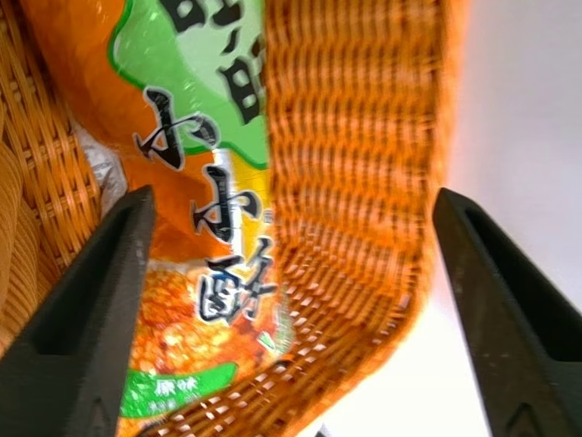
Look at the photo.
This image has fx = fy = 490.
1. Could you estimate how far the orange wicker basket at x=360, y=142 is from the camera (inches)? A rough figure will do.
about 9 inches
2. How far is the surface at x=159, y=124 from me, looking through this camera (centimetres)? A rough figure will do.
about 14 centimetres
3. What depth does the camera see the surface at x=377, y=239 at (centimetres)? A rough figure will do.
about 25 centimetres
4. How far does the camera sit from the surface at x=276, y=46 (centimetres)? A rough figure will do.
about 23 centimetres
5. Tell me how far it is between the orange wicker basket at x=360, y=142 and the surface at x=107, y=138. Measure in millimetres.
about 122 millimetres
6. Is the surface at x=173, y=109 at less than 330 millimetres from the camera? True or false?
true
